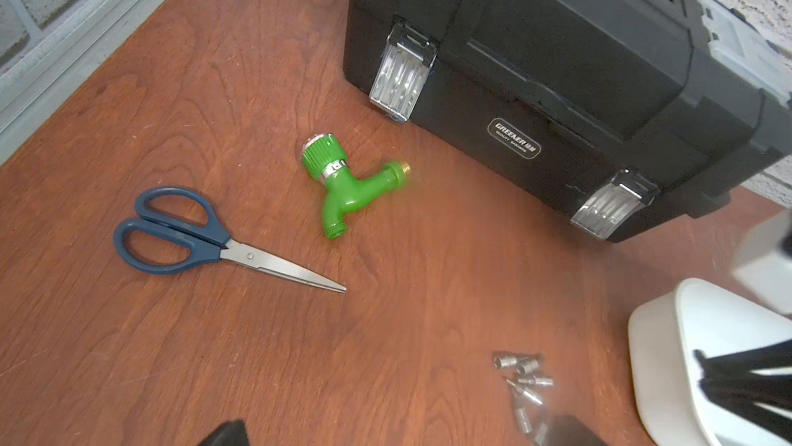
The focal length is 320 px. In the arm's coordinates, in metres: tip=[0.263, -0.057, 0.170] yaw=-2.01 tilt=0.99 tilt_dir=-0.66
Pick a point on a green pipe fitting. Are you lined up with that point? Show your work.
Green pipe fitting: pixel (352, 193)
Spot straight below the gripper: (329, 427)
Gap right in the image ≈ -0.001 m
Gap up in the image ≈ 0.173 m
Image right, in the arm's axes = (cos(yaw), sin(yaw)) = (cos(-2.01), sin(-2.01)) = (-0.425, -0.905)
Image up, in the arm's axes = (-sin(yaw), cos(yaw)) = (0.905, -0.425)
Move = gap right × image right + gap up × image up = -0.001 × (-0.425, -0.905) + 0.173 × (0.905, -0.425) = (0.157, -0.073) m
Goal = tip + move = (0.263, -0.057) + (0.157, -0.073) = (0.420, -0.130) m
Distance to move = √(0.157² + (-0.073)²) = 0.173 m
Lined up (within 0.02 m)? 0.173 ≥ 0.02, so no
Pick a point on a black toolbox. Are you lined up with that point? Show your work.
Black toolbox: pixel (566, 59)
Spot straight below the gripper: (329, 427)
Gap right in the image ≈ 0.152 m
Gap up in the image ≈ 0.255 m
Image right, in the arm's axes = (cos(yaw), sin(yaw)) = (cos(-2.01), sin(-2.01)) = (-0.425, -0.905)
Image up, in the arm's axes = (-sin(yaw), cos(yaw)) = (0.905, -0.425)
Move = gap right × image right + gap up × image up = 0.152 × (-0.425, -0.905) + 0.255 × (0.905, -0.425) = (0.166, -0.246) m
Goal = tip + move = (0.263, -0.057) + (0.166, -0.246) = (0.429, -0.303) m
Distance to move = √(0.166² + (-0.246)²) = 0.297 m
Lined up (within 0.02 m)? 0.297 ≥ 0.02, so no
